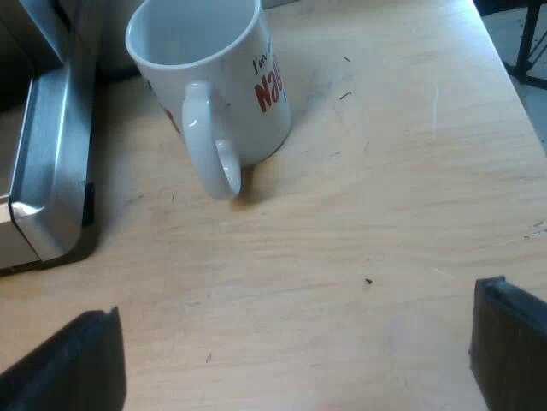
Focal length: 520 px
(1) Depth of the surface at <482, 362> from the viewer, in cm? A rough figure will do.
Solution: 10 cm
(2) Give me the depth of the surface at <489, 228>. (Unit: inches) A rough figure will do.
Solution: 12 in
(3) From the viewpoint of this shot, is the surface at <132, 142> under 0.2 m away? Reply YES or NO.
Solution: NO
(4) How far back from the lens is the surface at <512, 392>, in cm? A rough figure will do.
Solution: 9 cm
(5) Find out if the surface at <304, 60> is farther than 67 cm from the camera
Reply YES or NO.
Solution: NO
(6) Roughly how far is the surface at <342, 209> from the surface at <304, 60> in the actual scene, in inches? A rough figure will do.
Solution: 5 in
